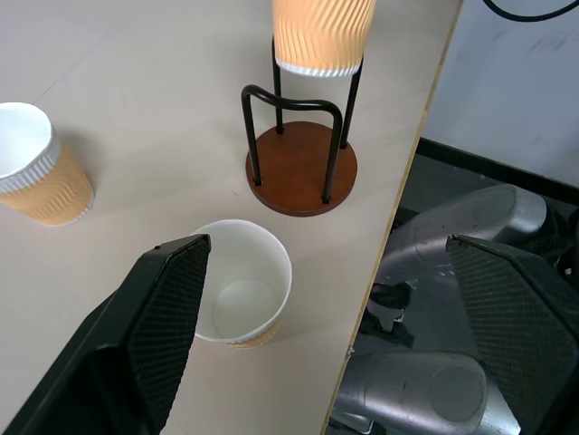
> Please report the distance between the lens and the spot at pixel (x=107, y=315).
Approximately 64 mm.
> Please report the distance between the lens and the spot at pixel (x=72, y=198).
Approximately 299 mm.
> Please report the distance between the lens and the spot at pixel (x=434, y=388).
Approximately 374 mm.
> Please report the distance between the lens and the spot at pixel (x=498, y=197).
Approximately 426 mm.
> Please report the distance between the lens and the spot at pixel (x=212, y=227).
Approximately 222 mm.
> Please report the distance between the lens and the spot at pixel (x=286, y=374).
Approximately 267 mm.
